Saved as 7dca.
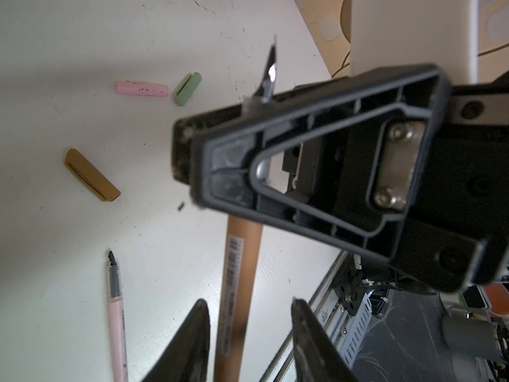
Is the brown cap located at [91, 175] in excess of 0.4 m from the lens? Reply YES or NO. NO
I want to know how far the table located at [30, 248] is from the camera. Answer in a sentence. The distance from the camera to the table located at [30, 248] is 0.180 m.
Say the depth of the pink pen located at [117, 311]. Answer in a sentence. From the lens, the pink pen located at [117, 311] is about 0.196 m away.
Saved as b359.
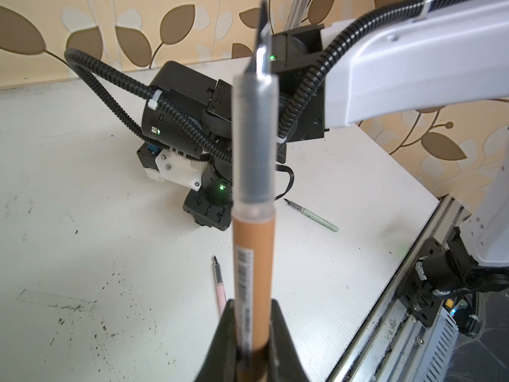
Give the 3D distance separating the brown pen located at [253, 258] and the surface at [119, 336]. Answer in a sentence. Between the brown pen located at [253, 258] and the surface at [119, 336], the distance is 0.308 m.
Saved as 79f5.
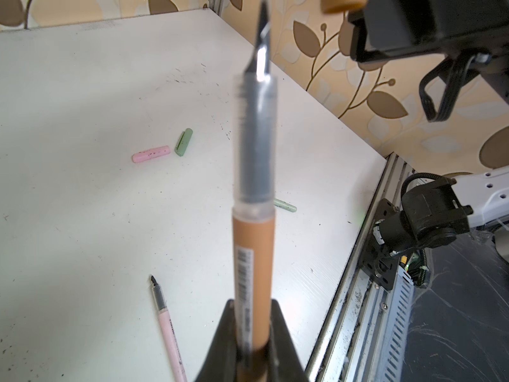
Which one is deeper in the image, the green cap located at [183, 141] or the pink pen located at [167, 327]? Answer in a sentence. Given the pink pen located at [167, 327] and the green cap located at [183, 141], the farther one from the lens is the green cap.
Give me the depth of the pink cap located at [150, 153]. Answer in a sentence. Looking through the camera, the pink cap located at [150, 153] is about 0.343 m away.
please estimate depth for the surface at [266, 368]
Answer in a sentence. Measured from the camera, the surface at [266, 368] is 0.072 m away.
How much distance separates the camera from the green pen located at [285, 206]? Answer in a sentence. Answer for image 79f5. The green pen located at [285, 206] sits 0.393 m from the camera.
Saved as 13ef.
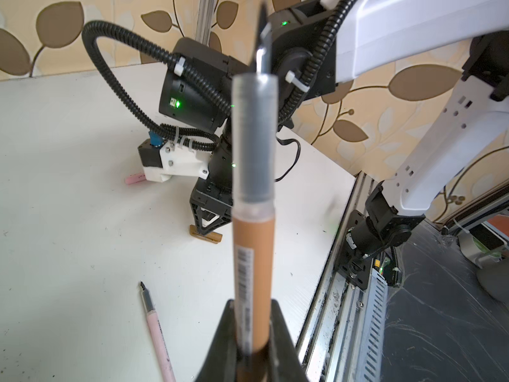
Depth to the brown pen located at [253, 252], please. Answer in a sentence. The range from the camera to the brown pen located at [253, 252] is 0.054 m.
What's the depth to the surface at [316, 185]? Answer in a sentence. In camera coordinates, the surface at [316, 185] has a depth of 0.574 m.
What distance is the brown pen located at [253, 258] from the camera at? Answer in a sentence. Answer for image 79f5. The z-distance from the camera to the brown pen located at [253, 258] is 0.054 m.
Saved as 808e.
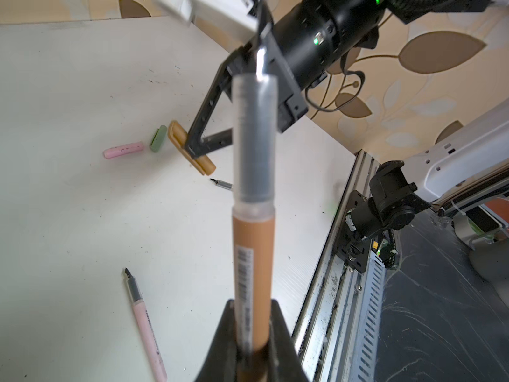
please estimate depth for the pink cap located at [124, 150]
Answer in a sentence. The pink cap located at [124, 150] lies at roughly 0.338 m from the camera.
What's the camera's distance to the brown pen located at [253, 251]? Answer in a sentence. Relative to the camera, the brown pen located at [253, 251] sits at a depth of 0.054 m.
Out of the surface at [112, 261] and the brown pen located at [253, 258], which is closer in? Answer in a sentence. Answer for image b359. Between the surface at [112, 261] and the brown pen located at [253, 258], the one closer to the camera is the brown pen located at [253, 258].
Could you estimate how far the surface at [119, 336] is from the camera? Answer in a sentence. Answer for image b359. The camera sees the surface at [119, 336] at a depth of 0.264 m.
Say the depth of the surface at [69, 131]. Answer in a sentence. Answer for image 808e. The range from the camera to the surface at [69, 131] is 0.329 m.
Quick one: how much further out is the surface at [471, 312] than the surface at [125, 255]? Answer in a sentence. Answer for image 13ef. The depth of the surface at [471, 312] exceeds that of the surface at [125, 255] by 0.180 m.
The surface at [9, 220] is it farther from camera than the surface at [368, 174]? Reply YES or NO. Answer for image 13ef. NO
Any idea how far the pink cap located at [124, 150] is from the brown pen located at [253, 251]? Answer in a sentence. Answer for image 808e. The actual distance between the pink cap located at [124, 150] and the brown pen located at [253, 251] is close to 0.361 m.
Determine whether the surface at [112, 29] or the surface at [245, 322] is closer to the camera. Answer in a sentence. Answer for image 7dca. Between the surface at [112, 29] and the surface at [245, 322], the one that comes first in depth is the surface at [245, 322].
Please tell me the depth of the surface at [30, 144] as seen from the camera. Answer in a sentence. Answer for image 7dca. Looking through the camera, the surface at [30, 144] is about 0.195 m away.
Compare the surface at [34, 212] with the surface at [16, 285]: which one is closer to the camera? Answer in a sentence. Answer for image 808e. Of the two, the surface at [34, 212] and the surface at [16, 285], the one nearest the camera is the surface at [16, 285].
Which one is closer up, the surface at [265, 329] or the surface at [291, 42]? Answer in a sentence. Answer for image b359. Comparing the surface at [265, 329] with the surface at [291, 42], the nearer to the camera is the surface at [265, 329].
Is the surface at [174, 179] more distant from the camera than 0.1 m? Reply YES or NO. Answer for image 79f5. YES
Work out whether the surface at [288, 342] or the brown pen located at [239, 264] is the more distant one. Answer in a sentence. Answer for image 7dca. Given the surface at [288, 342] and the brown pen located at [239, 264], the farther one from the lens is the surface at [288, 342].
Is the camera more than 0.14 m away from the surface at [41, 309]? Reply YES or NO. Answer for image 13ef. YES
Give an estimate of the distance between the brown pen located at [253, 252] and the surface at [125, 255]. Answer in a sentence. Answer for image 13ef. The distance of the brown pen located at [253, 252] from the surface at [125, 255] is about 0.321 m.
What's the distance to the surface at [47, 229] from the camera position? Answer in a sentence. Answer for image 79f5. The range from the camera to the surface at [47, 229] is 0.256 m.
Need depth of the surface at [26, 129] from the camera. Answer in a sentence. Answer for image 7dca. By my estimate, the surface at [26, 129] is 0.195 m from the camera.
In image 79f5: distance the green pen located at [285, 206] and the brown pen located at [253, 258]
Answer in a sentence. The straight-line distance between the green pen located at [285, 206] and the brown pen located at [253, 258] is 0.343 m.
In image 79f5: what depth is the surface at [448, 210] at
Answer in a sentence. The camera sees the surface at [448, 210] at a depth of 0.320 m.
